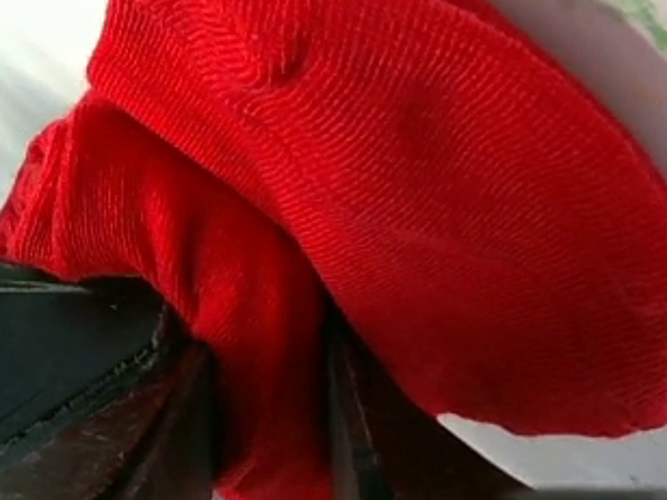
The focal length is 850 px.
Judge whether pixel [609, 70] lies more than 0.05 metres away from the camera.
Yes.
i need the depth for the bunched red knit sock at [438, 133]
0.090 metres.
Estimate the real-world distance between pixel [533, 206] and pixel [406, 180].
0.014 metres.
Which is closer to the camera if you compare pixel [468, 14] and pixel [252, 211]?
Pixel [468, 14].
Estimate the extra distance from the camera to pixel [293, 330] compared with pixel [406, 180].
0.031 metres.
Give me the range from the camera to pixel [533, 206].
0.090 metres.
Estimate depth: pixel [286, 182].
0.107 metres.
